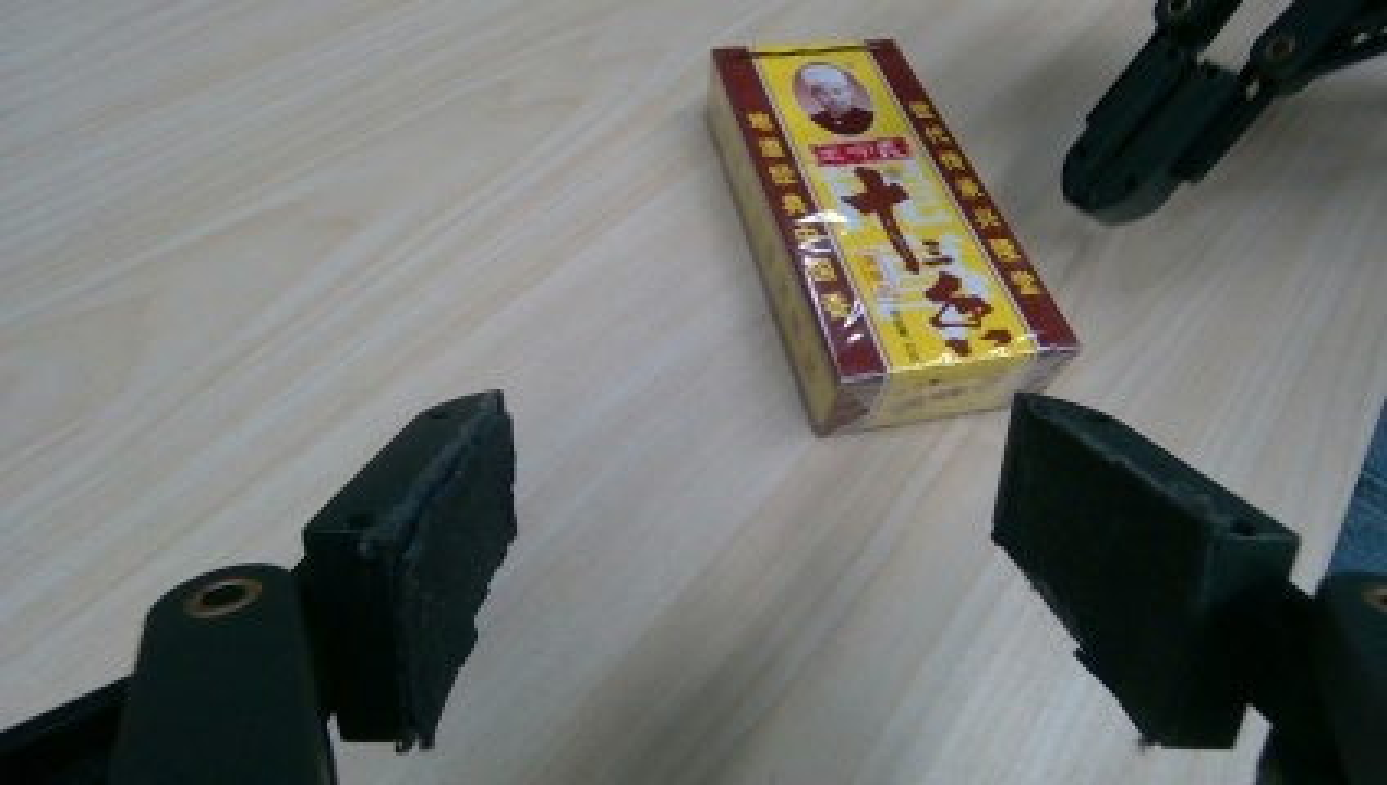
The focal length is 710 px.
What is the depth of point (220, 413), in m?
0.16
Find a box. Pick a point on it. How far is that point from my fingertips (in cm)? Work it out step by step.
Where the fingertips would meet: at (754, 440), depth ≈ 11.4 cm
Box: at (920, 322), depth ≈ 16.0 cm
Ahead = object depth - fingertip depth = 16.0 - 11.4 = 4.6 cm
Right of the fingertips ≈ 4.2 cm
Down from the fingertips ≈ -2.3 cm
Distance = √(ahead² + right² + down²) = √(4.6² + 4.2² + (-2.3)²) = 6.6 cm
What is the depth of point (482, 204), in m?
0.20
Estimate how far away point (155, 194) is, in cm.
19.3
